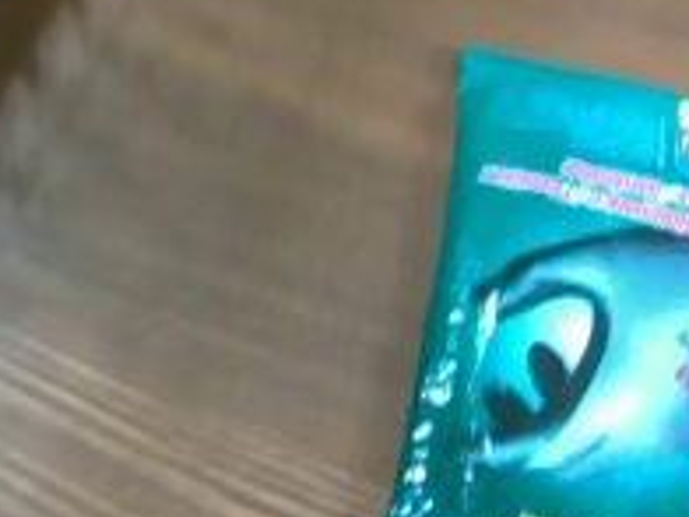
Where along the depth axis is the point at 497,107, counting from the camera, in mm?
The point at 497,107 has a depth from the camera of 425 mm.
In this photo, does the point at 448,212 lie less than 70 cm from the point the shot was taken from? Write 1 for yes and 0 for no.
1
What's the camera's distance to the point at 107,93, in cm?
The distance between the lens and the point at 107,93 is 41.5 cm.
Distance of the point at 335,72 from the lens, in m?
Looking through the camera, the point at 335,72 is about 0.440 m away.
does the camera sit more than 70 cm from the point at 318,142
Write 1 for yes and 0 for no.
0
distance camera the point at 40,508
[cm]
The point at 40,508 is at a depth of 35.0 cm.
